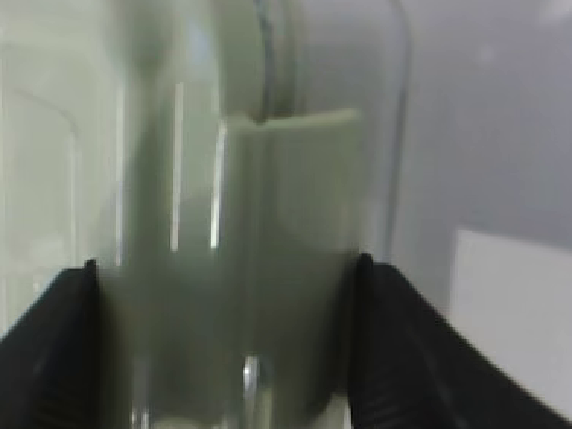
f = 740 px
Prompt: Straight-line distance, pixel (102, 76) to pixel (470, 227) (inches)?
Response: 3.0 in

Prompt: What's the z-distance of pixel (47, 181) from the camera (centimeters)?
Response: 12.4 cm

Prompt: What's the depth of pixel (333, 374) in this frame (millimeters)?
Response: 114 mm

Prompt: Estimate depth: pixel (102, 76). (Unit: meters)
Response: 0.102 m

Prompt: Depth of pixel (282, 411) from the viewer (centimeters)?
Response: 10.7 cm

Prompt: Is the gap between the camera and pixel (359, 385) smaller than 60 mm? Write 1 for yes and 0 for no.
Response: 0

